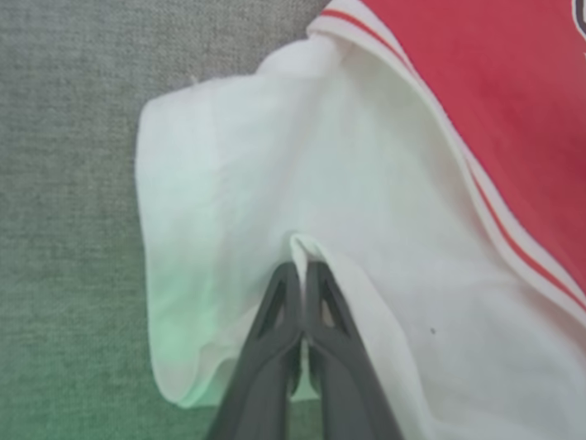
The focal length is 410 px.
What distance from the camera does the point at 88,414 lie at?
0.290 feet

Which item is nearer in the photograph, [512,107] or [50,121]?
[50,121]

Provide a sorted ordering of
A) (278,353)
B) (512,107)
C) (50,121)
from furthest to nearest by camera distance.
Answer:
(512,107)
(50,121)
(278,353)

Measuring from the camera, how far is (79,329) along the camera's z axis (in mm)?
89

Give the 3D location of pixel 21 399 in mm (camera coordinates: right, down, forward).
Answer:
(-56, 37, 85)

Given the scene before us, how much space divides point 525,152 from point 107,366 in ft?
0.401

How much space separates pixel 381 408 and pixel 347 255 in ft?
0.135

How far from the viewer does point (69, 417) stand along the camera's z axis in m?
0.088

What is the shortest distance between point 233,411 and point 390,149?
7.0 cm

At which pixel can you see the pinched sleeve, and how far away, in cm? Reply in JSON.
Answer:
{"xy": [278, 152], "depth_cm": 9.0}

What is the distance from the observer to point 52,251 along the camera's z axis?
88 millimetres

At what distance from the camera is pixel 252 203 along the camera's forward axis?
3.50 inches

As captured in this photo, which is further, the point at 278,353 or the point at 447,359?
the point at 447,359

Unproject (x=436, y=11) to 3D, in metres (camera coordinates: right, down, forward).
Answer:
(0.041, -0.060, 0.113)

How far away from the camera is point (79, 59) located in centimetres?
9.2

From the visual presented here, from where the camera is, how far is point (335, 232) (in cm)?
9.8

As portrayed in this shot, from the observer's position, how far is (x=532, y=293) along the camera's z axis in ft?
0.331
